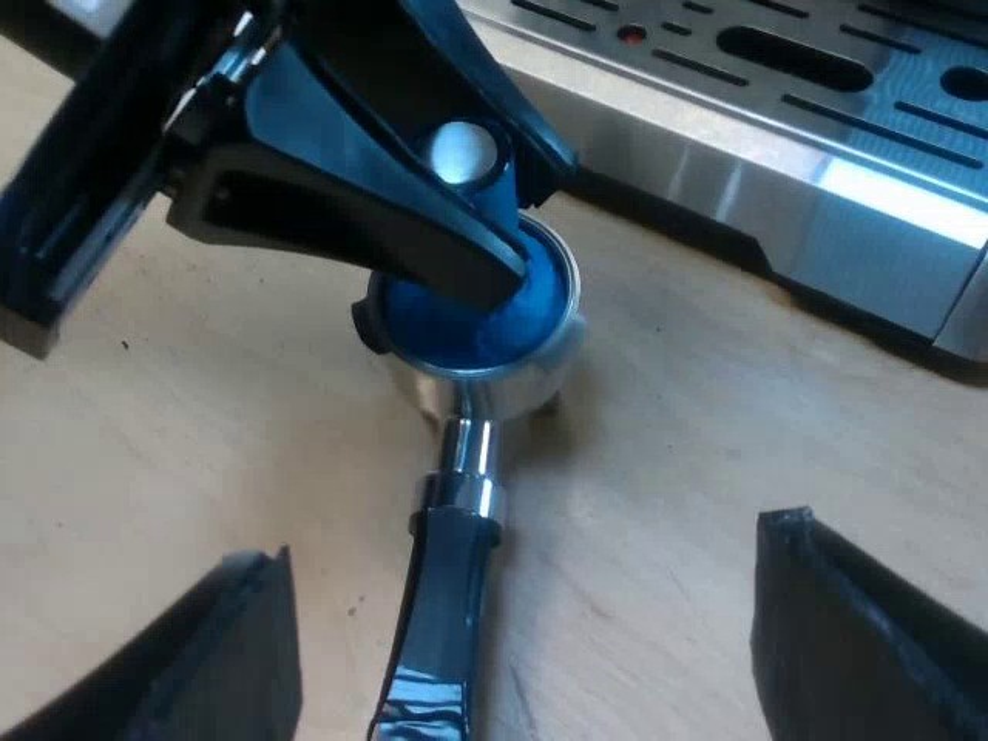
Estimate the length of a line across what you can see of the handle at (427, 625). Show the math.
Actual size ≈ 2.1 cm
Edges: (399, 620), (478, 636)
Size in the image = √((478 - 399)² + (636 - 620)²) = 81 px
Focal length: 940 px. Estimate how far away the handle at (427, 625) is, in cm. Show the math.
Distance = focal length · actual size / size in the image = 940 · 2.1 / 81 = 24.4 cm
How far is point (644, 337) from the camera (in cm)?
33.1
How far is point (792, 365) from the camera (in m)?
0.322
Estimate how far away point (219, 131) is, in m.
0.184
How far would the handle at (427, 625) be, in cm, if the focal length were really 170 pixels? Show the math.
Distance = focal length · actual size / size in the image = 170 · 2.1 / 81 = 4.4 cm
